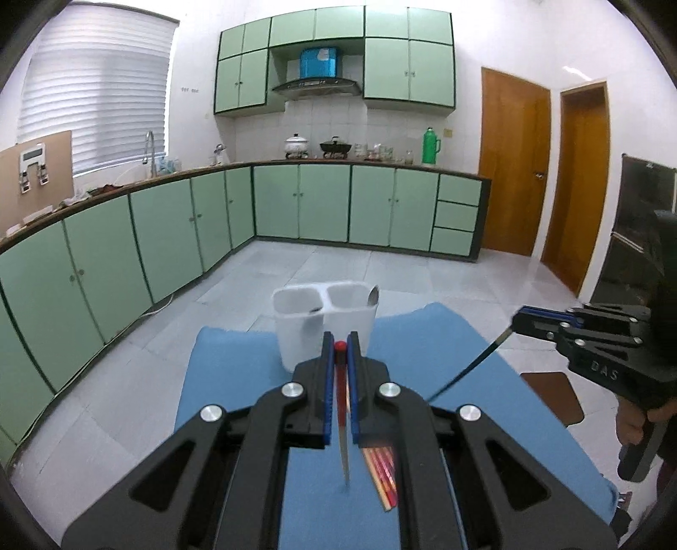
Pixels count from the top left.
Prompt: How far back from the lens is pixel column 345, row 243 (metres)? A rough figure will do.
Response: 2.3

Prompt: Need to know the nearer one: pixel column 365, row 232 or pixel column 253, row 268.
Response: pixel column 253, row 268

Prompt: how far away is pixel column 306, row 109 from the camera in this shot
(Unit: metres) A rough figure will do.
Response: 2.3

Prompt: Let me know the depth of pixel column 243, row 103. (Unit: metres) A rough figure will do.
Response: 2.0

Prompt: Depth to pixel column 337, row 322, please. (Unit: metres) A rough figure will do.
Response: 0.4

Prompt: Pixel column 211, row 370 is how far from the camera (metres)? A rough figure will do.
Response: 0.4

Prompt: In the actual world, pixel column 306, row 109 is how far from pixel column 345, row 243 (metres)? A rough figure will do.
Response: 1.5

